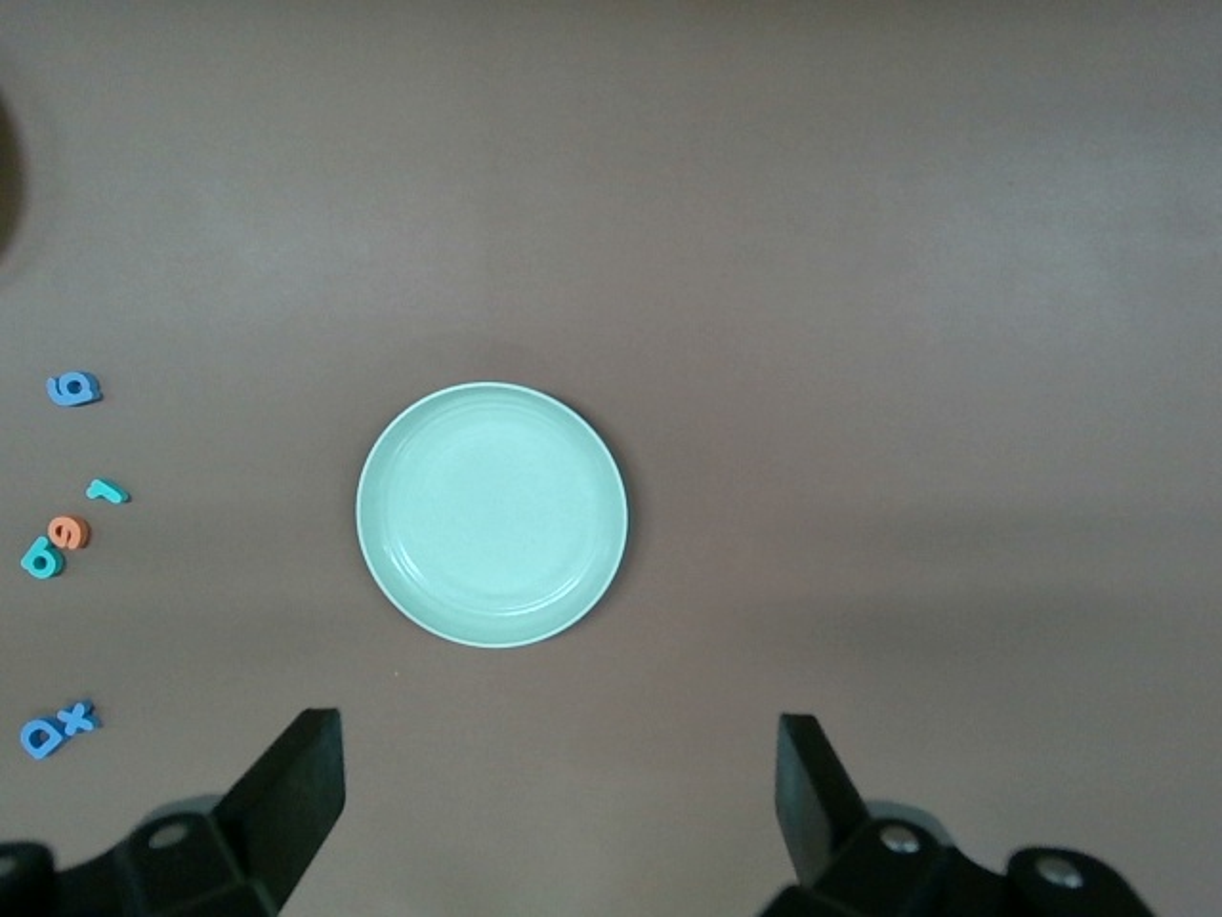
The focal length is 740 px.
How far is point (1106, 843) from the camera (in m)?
0.592
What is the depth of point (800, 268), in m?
0.534
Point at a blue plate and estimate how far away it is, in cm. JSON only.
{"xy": [489, 495], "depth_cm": 56.0}
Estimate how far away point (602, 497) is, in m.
0.551
